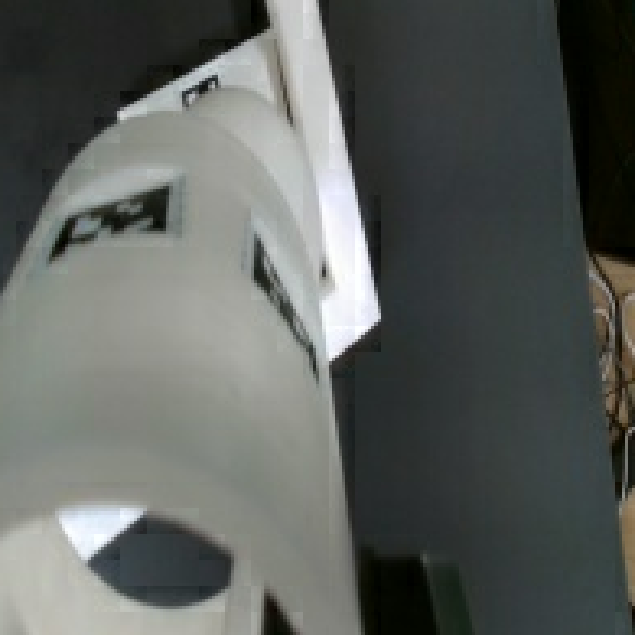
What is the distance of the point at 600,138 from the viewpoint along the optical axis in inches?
39.80

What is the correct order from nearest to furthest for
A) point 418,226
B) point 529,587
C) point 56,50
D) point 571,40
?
1. point 56,50
2. point 418,226
3. point 529,587
4. point 571,40

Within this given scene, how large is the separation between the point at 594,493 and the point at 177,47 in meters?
0.323

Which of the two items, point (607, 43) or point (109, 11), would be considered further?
point (607, 43)

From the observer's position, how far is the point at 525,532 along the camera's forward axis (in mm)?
358

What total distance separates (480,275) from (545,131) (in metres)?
0.065

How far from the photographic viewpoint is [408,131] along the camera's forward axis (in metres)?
0.312

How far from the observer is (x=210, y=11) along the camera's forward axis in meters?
0.282

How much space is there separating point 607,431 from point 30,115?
0.380 meters

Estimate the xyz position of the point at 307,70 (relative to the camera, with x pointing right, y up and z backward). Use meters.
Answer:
(-0.005, 0.072, -0.266)

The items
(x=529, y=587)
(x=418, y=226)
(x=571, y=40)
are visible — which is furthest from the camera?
(x=571, y=40)

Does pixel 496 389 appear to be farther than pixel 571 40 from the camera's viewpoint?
No

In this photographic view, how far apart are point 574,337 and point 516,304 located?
0.047 m

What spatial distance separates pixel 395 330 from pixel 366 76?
0.089 metres

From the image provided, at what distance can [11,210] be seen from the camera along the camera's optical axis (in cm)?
27.0

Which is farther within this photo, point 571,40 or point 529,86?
point 571,40

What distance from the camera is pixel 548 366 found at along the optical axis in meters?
0.349

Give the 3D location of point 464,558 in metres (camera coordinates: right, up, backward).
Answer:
(0.099, -0.092, -0.350)

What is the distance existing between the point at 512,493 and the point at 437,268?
0.347ft

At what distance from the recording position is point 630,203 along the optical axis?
1029mm

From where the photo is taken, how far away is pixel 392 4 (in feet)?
0.993

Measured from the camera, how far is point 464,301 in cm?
33.1

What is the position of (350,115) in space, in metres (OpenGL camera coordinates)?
(0.019, 0.067, -0.304)
